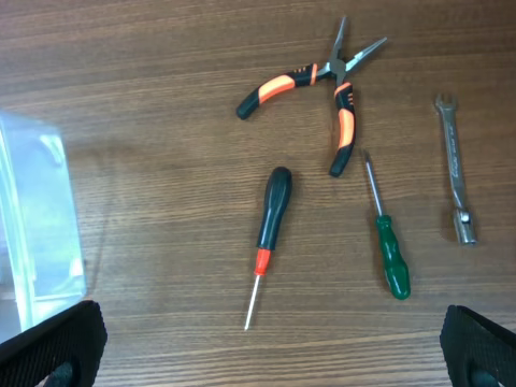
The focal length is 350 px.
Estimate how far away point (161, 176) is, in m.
0.340
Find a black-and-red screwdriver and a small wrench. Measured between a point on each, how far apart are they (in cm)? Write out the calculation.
Black-and-red screwdriver: at (270, 220), depth ≈ 31.2 cm
Small wrench: at (454, 161), depth ≈ 32.7 cm
Gap in the image plane ≈ 18.1 cm
Depth gap = 32.7 - 31.2 = 1.5 cm
Total distance = sqrt(gap in the image plane^2 + depth gap^2) = sqrt(18.1^2 + 1.5^2) = 18.2 cm
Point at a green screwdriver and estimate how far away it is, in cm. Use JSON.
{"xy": [390, 253], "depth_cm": 30.3}
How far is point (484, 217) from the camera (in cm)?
32.0
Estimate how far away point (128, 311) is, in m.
0.319
